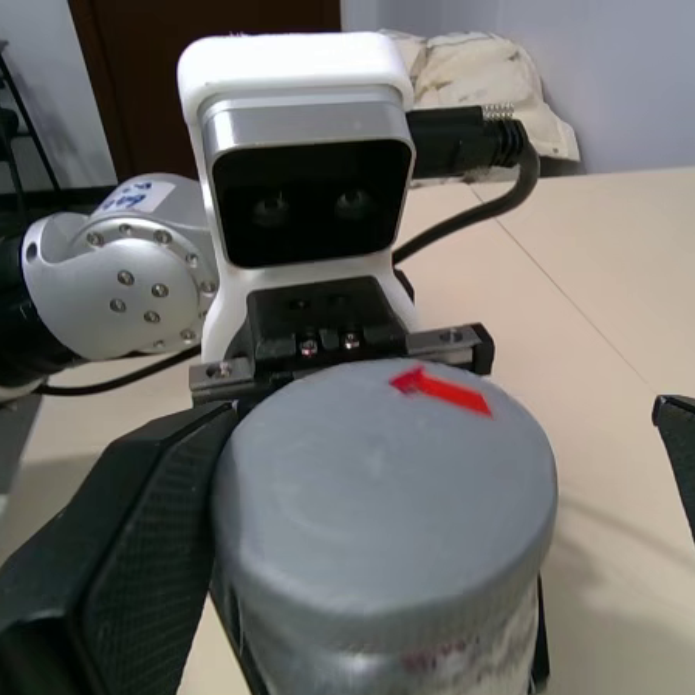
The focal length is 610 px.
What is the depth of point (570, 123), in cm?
123.0
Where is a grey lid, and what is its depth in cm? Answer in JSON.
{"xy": [384, 517], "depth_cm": 7.8}
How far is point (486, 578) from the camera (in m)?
0.073
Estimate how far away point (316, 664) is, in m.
0.075
